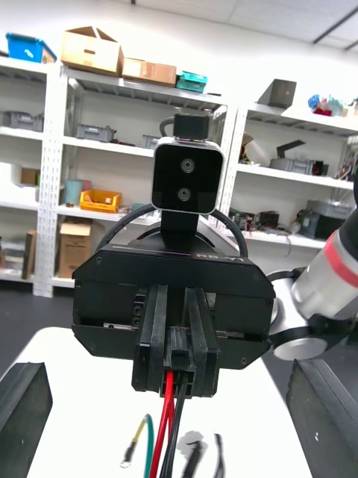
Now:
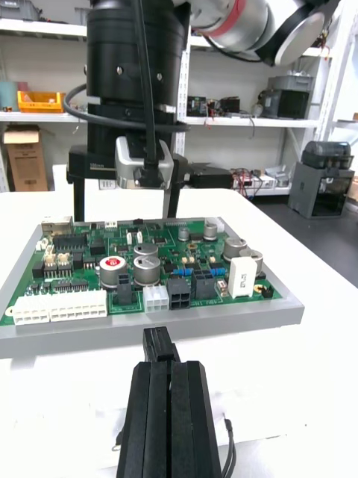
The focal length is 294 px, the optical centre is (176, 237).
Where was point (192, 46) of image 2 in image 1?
[238, 171]
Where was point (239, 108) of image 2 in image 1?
[277, 222]
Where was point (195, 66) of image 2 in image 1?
[239, 184]
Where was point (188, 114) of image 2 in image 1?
[228, 227]
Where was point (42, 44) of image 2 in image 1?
[110, 155]
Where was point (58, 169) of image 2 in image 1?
hidden
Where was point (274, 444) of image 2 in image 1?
out of view
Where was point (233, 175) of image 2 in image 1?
hidden
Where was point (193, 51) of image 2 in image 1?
[239, 171]
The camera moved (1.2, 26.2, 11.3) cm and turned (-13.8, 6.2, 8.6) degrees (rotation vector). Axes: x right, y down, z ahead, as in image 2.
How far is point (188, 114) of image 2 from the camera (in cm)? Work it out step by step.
Match in image 1: (228, 227)
Lens distortion: small
Corrected for the turn = (228, 227) rotated by (13.8, -6.2, -8.6) degrees = (190, 149)
Parallax in y = 149 − 114 = 35 px
Pixels from centre = 149 − 237 = -88 px
Depth = (focal length × move down − pixels from centre × move ahead) / parallax = (294 × 26.2 − (-88) × 11.3) / 35 = (7702.8 − (-994.4)) / 35 = 8697.2 / 35 = 248.5 cm
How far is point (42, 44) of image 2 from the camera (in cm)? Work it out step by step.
Match in image 1: (110, 155)
Lens distortion: too large to triangulate
Depth ≈ 234.8 cm
